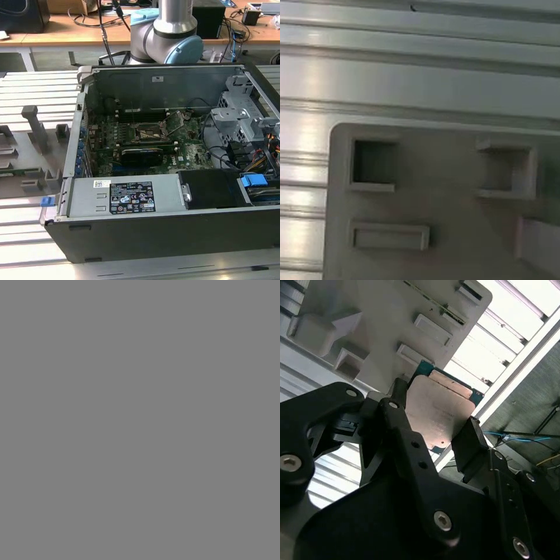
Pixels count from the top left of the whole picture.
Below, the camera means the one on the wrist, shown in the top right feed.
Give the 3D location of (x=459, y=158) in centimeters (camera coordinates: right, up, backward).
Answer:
(2.8, -1.4, -36.9)

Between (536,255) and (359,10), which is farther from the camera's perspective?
(359,10)

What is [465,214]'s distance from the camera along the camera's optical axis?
368 millimetres

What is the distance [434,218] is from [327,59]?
14.1 cm

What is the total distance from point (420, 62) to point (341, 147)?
0.282 feet

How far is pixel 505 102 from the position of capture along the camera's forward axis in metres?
0.382

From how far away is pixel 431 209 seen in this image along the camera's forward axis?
36.5cm

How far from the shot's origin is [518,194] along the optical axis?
1.093ft

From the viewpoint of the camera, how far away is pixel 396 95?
1.228ft

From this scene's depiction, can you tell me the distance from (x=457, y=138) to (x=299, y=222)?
131mm

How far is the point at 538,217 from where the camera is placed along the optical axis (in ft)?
1.224

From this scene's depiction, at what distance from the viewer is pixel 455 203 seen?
36.7 centimetres

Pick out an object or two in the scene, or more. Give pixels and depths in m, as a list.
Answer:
- grey holder [480, 252]: 0.367 m

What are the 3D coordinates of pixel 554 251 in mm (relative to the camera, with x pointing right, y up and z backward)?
(78, -65, -294)

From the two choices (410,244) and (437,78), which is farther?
(437,78)

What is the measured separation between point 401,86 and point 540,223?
5.46 inches

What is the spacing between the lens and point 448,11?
0.383 metres
